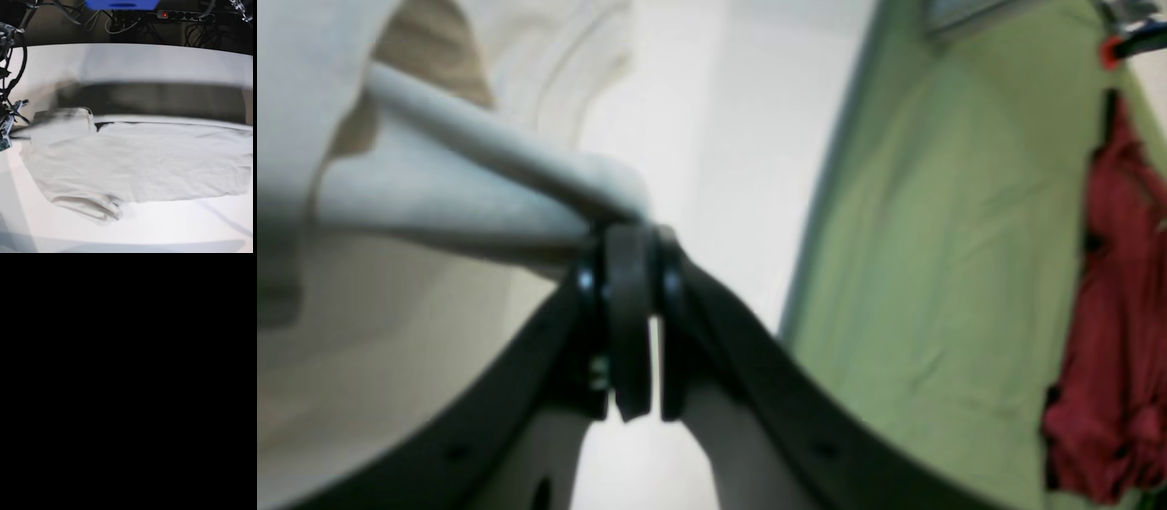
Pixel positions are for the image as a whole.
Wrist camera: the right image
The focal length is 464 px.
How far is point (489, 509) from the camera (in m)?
0.06
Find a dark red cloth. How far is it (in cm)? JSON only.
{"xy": [1119, 326], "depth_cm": 53.2}
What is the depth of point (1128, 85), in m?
0.55
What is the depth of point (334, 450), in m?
0.17
